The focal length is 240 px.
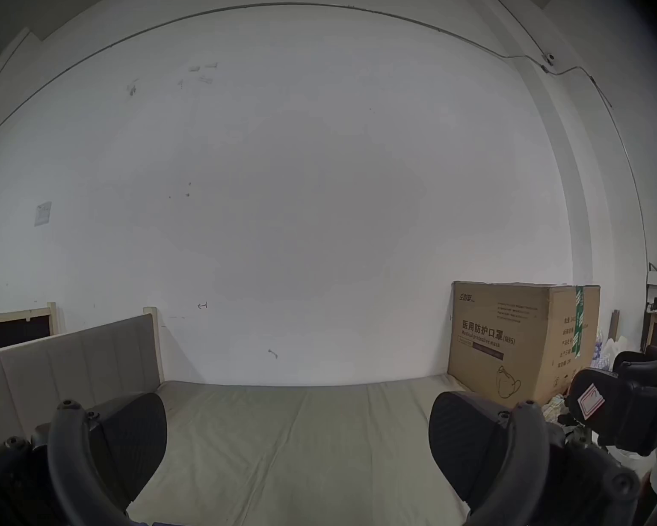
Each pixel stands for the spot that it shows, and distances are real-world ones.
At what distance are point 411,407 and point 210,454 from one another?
74.4 cm

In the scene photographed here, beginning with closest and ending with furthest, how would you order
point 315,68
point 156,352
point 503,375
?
point 503,375
point 156,352
point 315,68

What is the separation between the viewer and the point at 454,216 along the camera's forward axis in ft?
3.930

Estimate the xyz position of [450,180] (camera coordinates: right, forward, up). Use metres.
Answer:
(0.680, 1.208, 0.460)

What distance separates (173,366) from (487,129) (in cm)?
235.2

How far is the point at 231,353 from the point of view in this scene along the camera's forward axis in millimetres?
1013

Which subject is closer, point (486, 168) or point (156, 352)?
point (156, 352)

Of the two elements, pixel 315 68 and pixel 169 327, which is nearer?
pixel 169 327

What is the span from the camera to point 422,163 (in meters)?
1.191

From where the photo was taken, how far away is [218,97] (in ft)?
3.523

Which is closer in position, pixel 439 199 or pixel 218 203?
pixel 218 203

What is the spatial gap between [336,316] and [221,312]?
530 mm

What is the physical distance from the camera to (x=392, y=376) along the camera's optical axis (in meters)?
1.105

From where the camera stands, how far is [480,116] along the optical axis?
128.1cm

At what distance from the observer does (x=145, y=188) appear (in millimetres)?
994

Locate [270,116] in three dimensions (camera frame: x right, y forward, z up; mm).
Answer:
(-277, 1103, 772)

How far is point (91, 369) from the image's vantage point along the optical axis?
1.512ft

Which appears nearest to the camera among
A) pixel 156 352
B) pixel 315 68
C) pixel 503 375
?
pixel 503 375

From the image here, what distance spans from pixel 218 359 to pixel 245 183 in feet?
2.772

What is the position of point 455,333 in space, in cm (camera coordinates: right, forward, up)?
(67.2, 113.8, -35.2)

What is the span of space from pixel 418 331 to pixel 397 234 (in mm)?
486

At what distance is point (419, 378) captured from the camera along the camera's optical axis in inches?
43.38

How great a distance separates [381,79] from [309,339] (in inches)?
60.13
